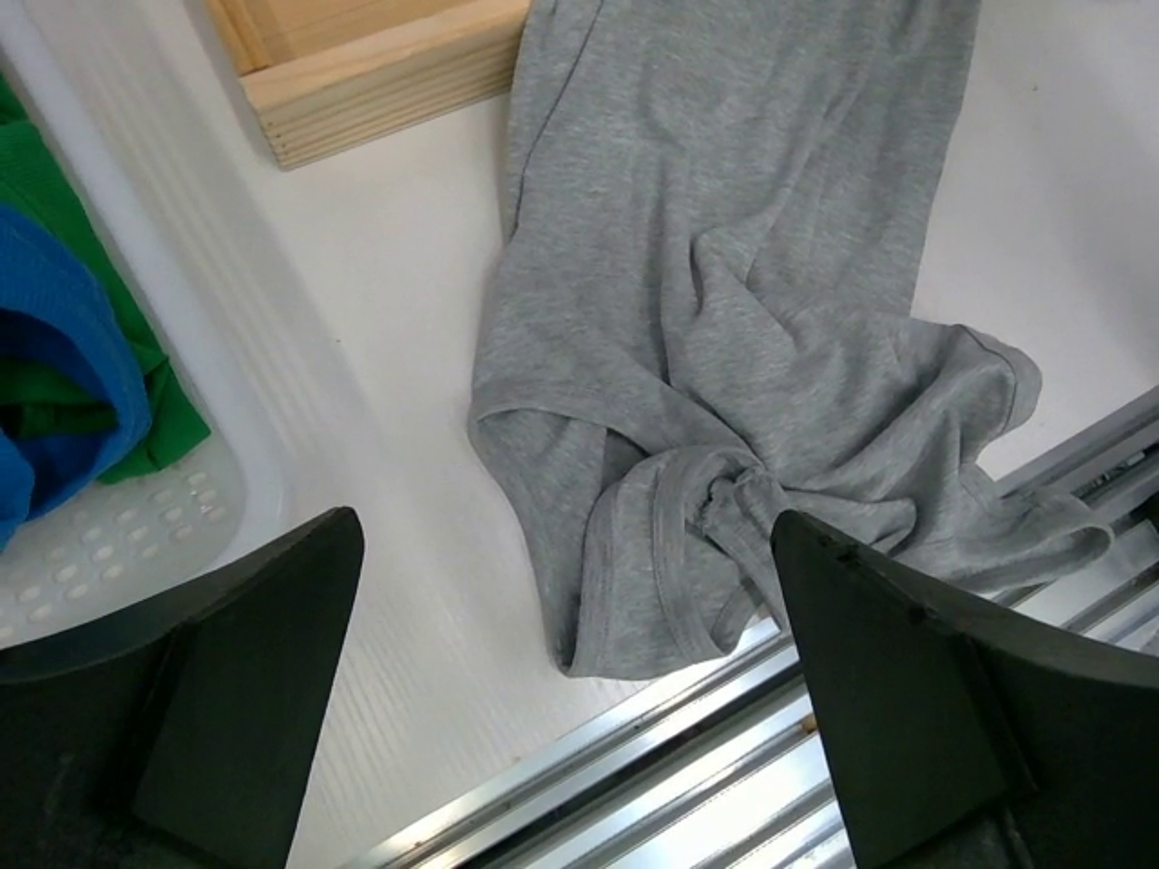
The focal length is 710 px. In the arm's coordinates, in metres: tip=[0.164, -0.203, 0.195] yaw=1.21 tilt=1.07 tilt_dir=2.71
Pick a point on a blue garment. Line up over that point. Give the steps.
Blue garment: pixel (49, 306)
Where the gripper would land: (521, 561)
Offset right in the picture ≈ -0.160 m
Offset up in the picture ≈ 0.073 m
Picture right, in the arm's axes = (cos(yaw), sin(yaw)) = (cos(1.21), sin(1.21)) = (0.353, 0.936)
Picture up, in the arm's axes = (-sin(yaw), cos(yaw)) = (-0.936, 0.353)
Move = offset right · picture right + offset up · picture up = -0.160 · (0.353, 0.936) + 0.073 · (-0.936, 0.353) = (-0.125, -0.124) m
Goal = tip + move = (0.164, -0.203) + (-0.125, -0.124) = (0.039, -0.327) m
Length of the move = √((-0.125)² + (-0.124)²) = 0.176 m
Already lined up (within 0.02 m)? 0.176 ≥ 0.02, so no
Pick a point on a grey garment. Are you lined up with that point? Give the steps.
Grey garment: pixel (707, 361)
Where the gripper would land: (521, 561)
Offset right in the picture ≈ 0.084 m
Offset up in the picture ≈ 0.095 m
Picture right, in the arm's axes = (cos(yaw), sin(yaw)) = (cos(1.21), sin(1.21)) = (0.353, 0.936)
Picture up, in the arm's axes = (-sin(yaw), cos(yaw)) = (-0.936, 0.353)
Move = offset right · picture right + offset up · picture up = 0.084 · (0.353, 0.936) + 0.095 · (-0.936, 0.353) = (-0.059, 0.112) m
Goal = tip + move = (0.164, -0.203) + (-0.059, 0.112) = (0.105, -0.091) m
Length of the move = √((-0.059)² + 0.112²) = 0.127 m
Lined up (within 0.02 m)? 0.127 ≥ 0.02, so no
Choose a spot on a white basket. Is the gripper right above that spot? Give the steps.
White basket: pixel (134, 538)
Where the gripper would land: (521, 561)
Offset right in the picture ≈ -0.169 m
Offset up in the picture ≈ 0.005 m
Picture right, in the arm's axes = (cos(yaw), sin(yaw)) = (cos(1.21), sin(1.21)) = (0.353, 0.936)
Picture up, in the arm's axes = (-sin(yaw), cos(yaw)) = (-0.936, 0.353)
Move = offset right · picture right + offset up · picture up = -0.169 · (0.353, 0.936) + 0.005 · (-0.936, 0.353) = (-0.064, -0.156) m
Goal = tip + move = (0.164, -0.203) + (-0.064, -0.156) = (0.100, -0.359) m
Length of the move = √((-0.064)² + (-0.156)²) = 0.169 m
Lined up (within 0.02 m)? 0.169 ≥ 0.02, so no
